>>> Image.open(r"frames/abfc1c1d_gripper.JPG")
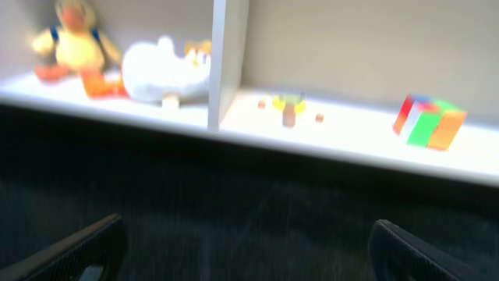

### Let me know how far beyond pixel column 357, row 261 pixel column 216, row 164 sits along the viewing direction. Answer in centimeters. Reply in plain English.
Around 12.0 centimetres deeper.

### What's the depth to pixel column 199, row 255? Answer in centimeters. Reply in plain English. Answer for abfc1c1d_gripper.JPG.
About 25.8 centimetres.

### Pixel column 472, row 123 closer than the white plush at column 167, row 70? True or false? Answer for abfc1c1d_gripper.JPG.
false

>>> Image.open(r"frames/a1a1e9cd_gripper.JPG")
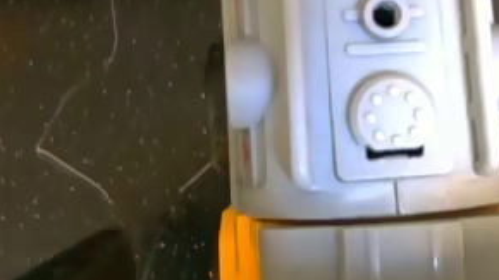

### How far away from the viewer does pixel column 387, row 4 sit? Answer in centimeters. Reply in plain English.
I'd say 8.0 centimetres.

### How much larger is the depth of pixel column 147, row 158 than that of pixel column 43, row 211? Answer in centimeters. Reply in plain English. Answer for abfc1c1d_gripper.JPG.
Close to 10.3 centimetres.

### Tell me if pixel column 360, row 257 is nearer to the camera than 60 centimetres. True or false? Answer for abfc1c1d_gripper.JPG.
true

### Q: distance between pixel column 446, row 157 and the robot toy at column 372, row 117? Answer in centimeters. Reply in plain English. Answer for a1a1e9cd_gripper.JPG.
Somewhere around 1.3 centimetres.

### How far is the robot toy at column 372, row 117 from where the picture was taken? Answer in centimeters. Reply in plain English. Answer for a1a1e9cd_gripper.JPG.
I'd estimate 7.9 centimetres.

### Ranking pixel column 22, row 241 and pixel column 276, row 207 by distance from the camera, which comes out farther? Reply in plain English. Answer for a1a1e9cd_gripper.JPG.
The farther one is pixel column 22, row 241.

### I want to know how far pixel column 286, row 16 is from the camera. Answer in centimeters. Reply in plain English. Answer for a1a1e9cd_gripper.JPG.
It's 8.3 centimetres away.

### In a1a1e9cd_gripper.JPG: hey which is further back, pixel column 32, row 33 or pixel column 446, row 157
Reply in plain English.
Pixel column 32, row 33, I'd say.

